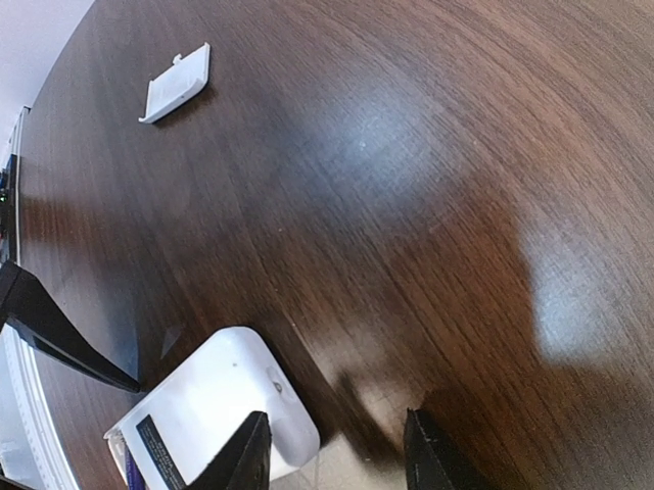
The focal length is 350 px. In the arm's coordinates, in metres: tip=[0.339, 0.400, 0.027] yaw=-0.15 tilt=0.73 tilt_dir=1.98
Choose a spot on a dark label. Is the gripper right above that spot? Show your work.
Dark label: pixel (146, 428)
Spot straight below the gripper: (354, 416)
Gap right in the image ≈ -0.091 m
Gap up in the image ≈ -0.020 m
Image right, in the arm's axes = (cos(yaw), sin(yaw)) = (cos(-0.15), sin(-0.15)) = (0.989, -0.149)
Image up, in the arm's axes = (-sin(yaw), cos(yaw)) = (0.149, 0.989)
Move = gap right × image right + gap up × image up = -0.091 × (0.989, -0.149) + (-0.020) × (0.149, 0.989) = (-0.093, -0.006) m
Goal = tip + move = (0.339, 0.400) + (-0.093, -0.006) = (0.246, 0.394) m
Distance to move = √((-0.093)² + (-0.006)²) = 0.093 m
Lined up (within 0.02 m)? 0.093 ≥ 0.02, so no
